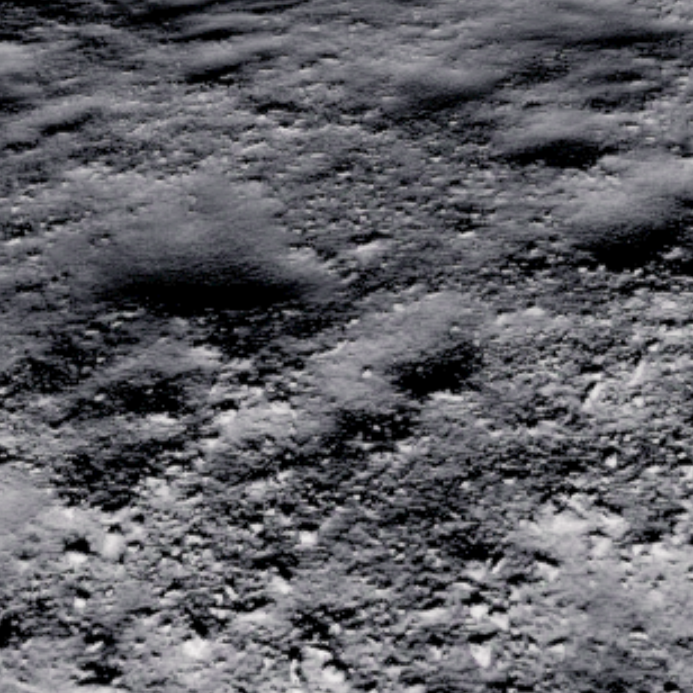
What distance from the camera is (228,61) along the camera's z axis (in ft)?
20.9

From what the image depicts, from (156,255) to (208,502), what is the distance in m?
1.81

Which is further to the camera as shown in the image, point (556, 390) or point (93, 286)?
point (93, 286)

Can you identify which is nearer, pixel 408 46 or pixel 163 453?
pixel 163 453

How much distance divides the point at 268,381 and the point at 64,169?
114 inches

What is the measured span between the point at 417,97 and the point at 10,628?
435cm

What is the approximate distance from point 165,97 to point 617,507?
4852 millimetres

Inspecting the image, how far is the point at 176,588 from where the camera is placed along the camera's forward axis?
299 centimetres

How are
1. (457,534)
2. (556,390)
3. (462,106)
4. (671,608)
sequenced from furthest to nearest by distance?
(462,106)
(556,390)
(457,534)
(671,608)

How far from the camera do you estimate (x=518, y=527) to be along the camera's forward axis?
9.75ft

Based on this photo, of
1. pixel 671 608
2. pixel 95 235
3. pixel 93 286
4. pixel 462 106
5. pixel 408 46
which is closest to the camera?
pixel 671 608

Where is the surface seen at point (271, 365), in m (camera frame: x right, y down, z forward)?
(-0.38, 0.07, 3.63)

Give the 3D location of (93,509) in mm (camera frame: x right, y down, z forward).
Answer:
(-1094, 669, 3251)

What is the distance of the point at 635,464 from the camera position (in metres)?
3.07

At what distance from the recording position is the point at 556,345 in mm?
3482

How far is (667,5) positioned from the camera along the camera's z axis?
19.9 feet

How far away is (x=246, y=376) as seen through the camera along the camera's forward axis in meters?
3.60

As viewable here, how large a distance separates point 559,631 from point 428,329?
1430 mm

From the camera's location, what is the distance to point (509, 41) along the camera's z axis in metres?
6.03

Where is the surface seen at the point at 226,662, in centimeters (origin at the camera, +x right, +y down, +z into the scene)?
(-43, 108, 280)

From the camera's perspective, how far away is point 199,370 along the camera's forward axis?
3.67 meters

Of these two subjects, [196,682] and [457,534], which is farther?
[457,534]

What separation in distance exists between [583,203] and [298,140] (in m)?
2.15
